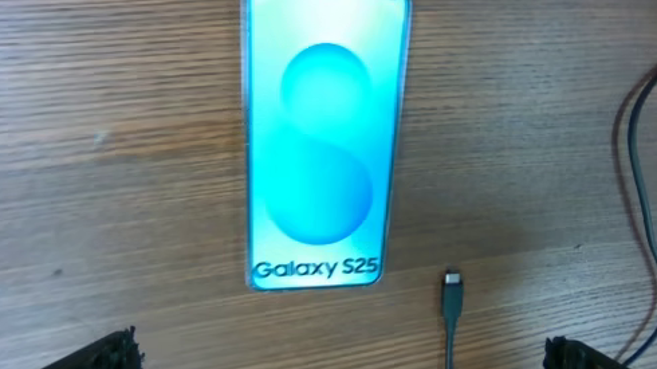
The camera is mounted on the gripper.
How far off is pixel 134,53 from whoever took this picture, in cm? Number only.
18.5
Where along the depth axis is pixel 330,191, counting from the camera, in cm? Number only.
21.0
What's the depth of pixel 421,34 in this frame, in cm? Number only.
20.4
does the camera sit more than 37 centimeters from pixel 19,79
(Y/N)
N
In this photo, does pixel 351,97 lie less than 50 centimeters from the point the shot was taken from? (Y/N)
Y
